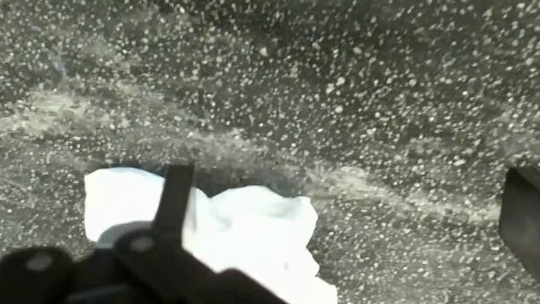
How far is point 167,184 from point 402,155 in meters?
0.185

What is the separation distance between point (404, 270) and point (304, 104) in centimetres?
13.5

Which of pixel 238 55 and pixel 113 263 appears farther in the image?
pixel 238 55

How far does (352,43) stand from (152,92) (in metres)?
0.107

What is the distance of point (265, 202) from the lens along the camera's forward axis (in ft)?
1.082

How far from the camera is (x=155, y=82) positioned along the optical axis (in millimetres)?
293

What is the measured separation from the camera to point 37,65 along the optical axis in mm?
294

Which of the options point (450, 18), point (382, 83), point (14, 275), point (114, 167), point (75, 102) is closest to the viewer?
point (14, 275)

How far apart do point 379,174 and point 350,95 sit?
0.054 m

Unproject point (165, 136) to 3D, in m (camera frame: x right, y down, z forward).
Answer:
(-0.058, -0.009, 0.316)

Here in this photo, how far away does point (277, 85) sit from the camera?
0.285m

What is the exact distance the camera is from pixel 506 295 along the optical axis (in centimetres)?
36.4

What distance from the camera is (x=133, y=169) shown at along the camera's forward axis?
1.101ft

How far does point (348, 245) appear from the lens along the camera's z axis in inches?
13.95

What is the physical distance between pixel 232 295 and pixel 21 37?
0.787 feet

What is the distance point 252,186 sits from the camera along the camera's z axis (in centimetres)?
33.2

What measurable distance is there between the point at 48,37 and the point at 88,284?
206mm

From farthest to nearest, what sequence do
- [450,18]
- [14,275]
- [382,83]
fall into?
[382,83], [450,18], [14,275]

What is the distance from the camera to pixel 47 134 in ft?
1.070

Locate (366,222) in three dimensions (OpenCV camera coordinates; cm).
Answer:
(5.5, 4.0, 33.9)

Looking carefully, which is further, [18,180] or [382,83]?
[18,180]

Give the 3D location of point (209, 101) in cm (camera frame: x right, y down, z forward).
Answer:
(-3.2, -2.7, 29.7)

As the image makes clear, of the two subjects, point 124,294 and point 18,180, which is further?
point 18,180
